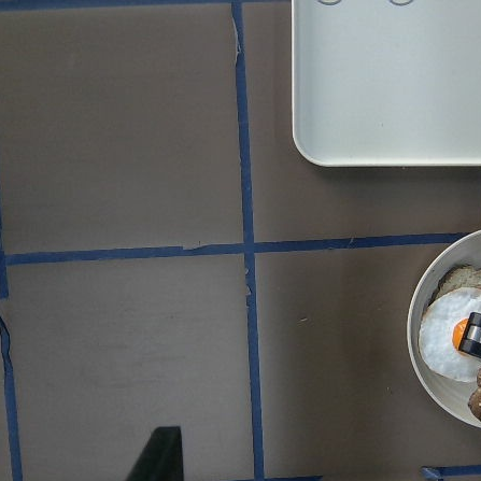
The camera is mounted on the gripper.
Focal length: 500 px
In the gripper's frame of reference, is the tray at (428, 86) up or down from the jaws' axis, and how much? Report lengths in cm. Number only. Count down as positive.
-19.1
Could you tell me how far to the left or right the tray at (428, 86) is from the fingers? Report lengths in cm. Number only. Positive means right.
+12.1
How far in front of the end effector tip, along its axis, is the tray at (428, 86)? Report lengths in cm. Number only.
34.5
